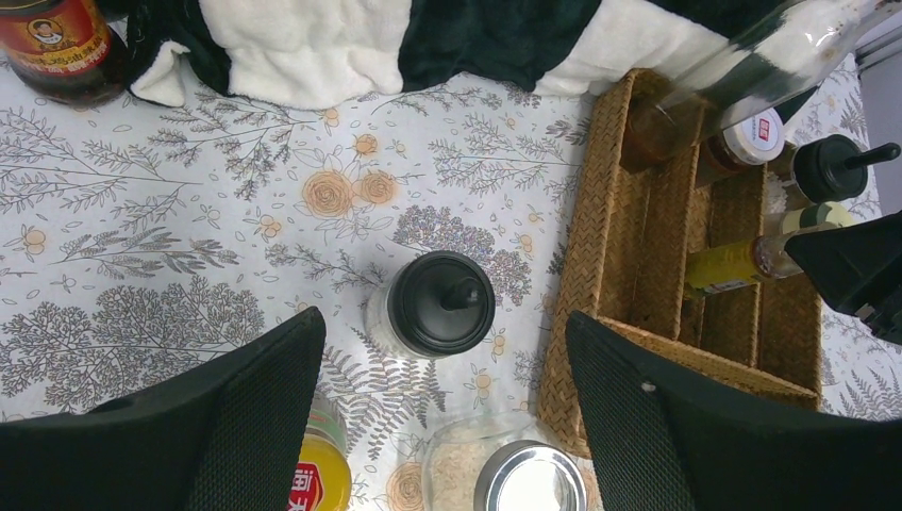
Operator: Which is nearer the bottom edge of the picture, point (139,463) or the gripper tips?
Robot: Point (139,463)
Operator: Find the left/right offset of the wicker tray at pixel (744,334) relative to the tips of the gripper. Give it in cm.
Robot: Right by 26.7cm
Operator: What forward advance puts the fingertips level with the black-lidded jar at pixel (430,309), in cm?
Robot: ~6.4cm
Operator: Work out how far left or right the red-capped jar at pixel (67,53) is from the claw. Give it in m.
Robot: Left by 0.229m
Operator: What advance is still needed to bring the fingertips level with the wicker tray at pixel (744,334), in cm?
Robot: ~13.3cm
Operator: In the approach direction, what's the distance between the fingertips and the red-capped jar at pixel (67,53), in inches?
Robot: ~7.4in
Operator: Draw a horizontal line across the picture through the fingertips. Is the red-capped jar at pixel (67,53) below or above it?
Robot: Above
